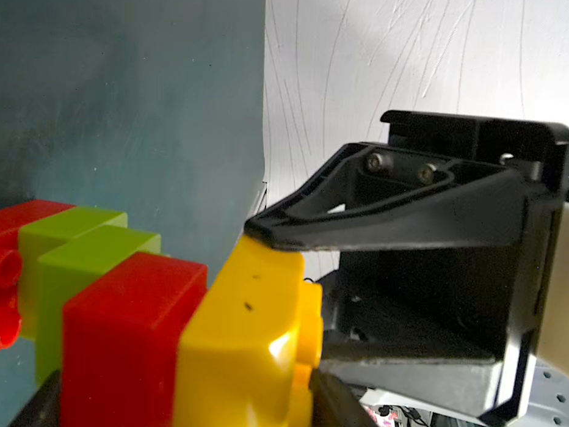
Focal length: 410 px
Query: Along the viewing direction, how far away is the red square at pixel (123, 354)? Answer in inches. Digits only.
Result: 2.8
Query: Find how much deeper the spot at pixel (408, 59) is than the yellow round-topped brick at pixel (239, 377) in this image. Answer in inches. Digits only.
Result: 20.6
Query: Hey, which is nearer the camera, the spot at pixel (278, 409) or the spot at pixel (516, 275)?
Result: spot at pixel (278, 409)
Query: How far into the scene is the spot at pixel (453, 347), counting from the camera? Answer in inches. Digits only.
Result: 6.1
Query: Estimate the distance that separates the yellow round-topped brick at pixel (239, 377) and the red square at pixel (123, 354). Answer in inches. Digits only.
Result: 0.8
